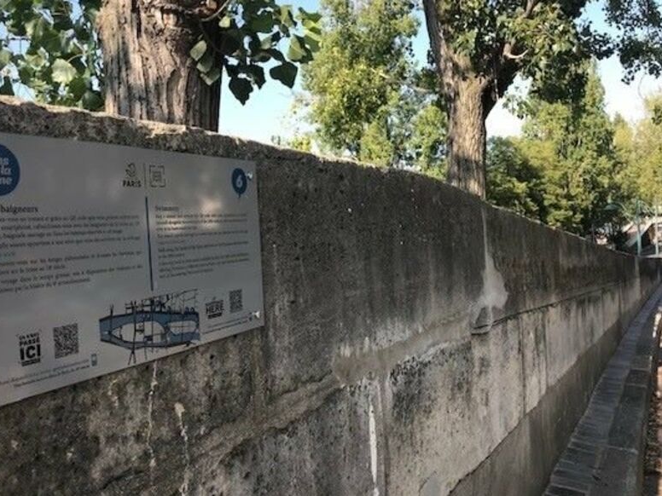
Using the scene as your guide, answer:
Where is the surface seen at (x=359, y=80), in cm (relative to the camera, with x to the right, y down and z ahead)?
(80, -473, 1862)

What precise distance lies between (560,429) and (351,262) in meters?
4.15

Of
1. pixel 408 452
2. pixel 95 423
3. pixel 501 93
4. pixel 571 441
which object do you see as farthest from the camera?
pixel 501 93

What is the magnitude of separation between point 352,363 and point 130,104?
5.58 ft

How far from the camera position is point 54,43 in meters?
3.39

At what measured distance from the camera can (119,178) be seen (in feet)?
4.15

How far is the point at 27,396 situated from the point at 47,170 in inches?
15.1

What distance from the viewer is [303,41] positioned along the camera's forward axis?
3.30 m

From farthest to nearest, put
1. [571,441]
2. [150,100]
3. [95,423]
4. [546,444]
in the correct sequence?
[571,441]
[546,444]
[150,100]
[95,423]

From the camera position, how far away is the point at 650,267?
23399 millimetres

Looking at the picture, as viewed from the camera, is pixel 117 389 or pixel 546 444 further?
pixel 546 444

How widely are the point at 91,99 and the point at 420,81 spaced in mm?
12793

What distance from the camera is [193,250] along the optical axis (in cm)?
144

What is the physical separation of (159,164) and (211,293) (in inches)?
12.6

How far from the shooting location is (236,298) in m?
1.58

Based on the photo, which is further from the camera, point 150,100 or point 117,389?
point 150,100

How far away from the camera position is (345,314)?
84.7 inches

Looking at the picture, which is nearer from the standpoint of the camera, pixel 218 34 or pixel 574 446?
pixel 218 34

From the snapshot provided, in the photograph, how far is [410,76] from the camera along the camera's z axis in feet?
61.2

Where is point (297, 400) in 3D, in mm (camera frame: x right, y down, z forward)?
(-95, 433, 1862)

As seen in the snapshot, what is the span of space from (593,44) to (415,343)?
35.7 feet

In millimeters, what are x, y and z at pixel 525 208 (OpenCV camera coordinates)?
(11656, -2382, 39765)

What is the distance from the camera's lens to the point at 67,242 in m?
1.15
